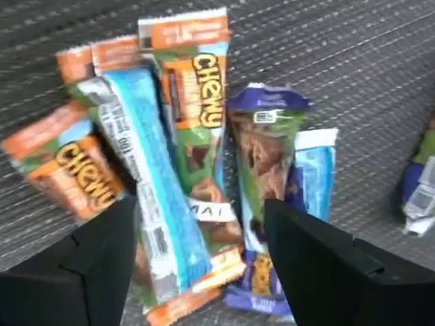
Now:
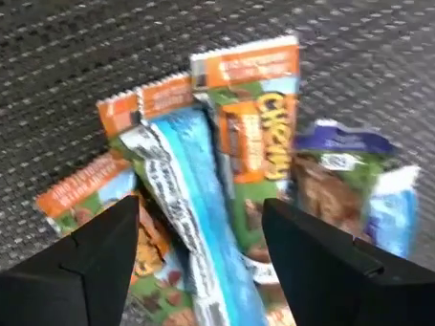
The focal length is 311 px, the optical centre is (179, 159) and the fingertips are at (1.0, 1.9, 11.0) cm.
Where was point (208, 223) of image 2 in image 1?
[154, 162]
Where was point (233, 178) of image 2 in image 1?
[175, 125]
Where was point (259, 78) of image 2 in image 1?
[196, 43]
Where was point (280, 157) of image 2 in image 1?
[214, 108]
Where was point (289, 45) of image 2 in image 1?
[220, 16]
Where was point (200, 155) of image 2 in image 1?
[147, 106]
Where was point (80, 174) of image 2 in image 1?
[43, 122]
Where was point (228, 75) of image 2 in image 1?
[169, 39]
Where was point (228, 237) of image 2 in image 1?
[172, 179]
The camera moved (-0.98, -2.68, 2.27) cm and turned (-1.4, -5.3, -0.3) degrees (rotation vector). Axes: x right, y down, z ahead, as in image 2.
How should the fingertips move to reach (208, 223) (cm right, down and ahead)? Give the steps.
Match in image 1: (154, 162)
Lens distortion: small
With the camera's turn undone = (154, 162) rotated by (1.4, 5.3, 0.3) degrees = (183, 154)
Disparity in y = 154 - 223 = -69 px
Pixels from centre = 154 - 159 = -5 px
Depth = (focal length × move down - pixels from centre × move ahead) / disparity = (311 × (-2.68) - (-5) × 2.27) / (-69) = (-833.48 - (-11.35)) / (-69) = -822.13 / (-69) = 11.9 cm
Right of the camera = (x - centre x) × depth / focal length = (208 - 179) × 11.9 / 311 = 1.1 cm
Down from the camera = (y - centre y) × depth / focal length = (223 - 159) × 11.9 / 311 = 2.4 cm
From the fingertips = (right, down, depth) - fingertips = (1.1, 2.4, 11.9) - (1.0, 1.9, 11.0) = (0.1, 0.5, 0.9) cm
Between the fingers? maybe
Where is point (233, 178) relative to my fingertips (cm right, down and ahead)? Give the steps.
Match in image 1: (175, 125)
Lens distortion: small
With the camera's turn undone = (175, 125) rotated by (1.4, 5.3, 0.3) degrees = (204, 117)
Disparity in y = 117 - 178 = -61 px
Pixels from centre = 117 - 159 = -42 px
Depth = (focal length × move down - pixels from centre × move ahead) / disparity = (311 × (-2.68) - (-42) × 2.27) / (-61) = (-833.48 - (-95.34)) / (-61) = -738.14 / (-61) = 12.1 cm
Right of the camera = (x - centre x) × depth / focal length = (233 - 179) × 12.1 / 311 = 2.1 cm
Down from the camera = (y - centre y) × depth / focal length = (178 - 159) × 12.1 / 311 = 0.7 cm
From the fingertips = (right, down, depth) - fingertips = (2.1, 0.7, 12.1) - (1.0, 1.9, 11.0) = (1.1, -1.2, 1.1) cm
Between the fingers? maybe
